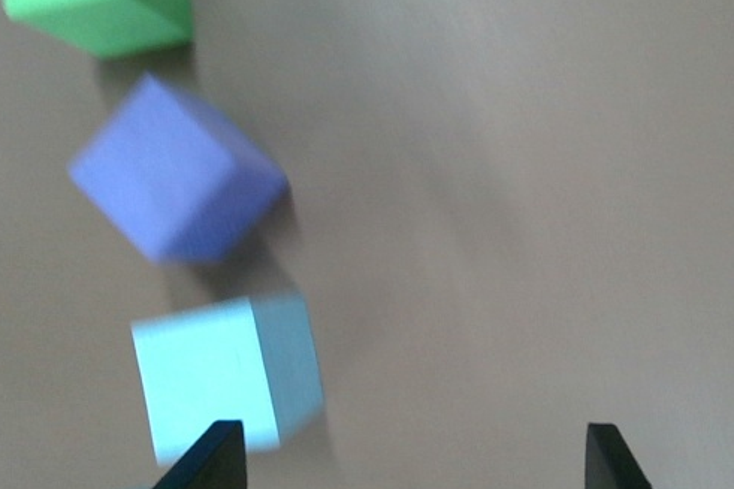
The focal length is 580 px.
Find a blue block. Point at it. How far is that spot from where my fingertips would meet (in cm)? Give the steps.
Where the fingertips would meet: at (415, 455), depth ≈ 16.4 cm
Blue block: at (169, 169), depth ≈ 26.0 cm
Ahead = object depth − fingertip depth = 26.0 − 16.4 = 9.6 cm
Right of the fingertips ≈ -11.7 cm
Down from the fingertips ≈ -9.2 cm
Distance = √(ahead² + right² + down²) = √(9.6² + (-11.7)² + (-9.2)²) = 17.7 cm
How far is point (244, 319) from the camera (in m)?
0.26
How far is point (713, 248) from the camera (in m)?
0.29
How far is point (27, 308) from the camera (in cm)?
33.5
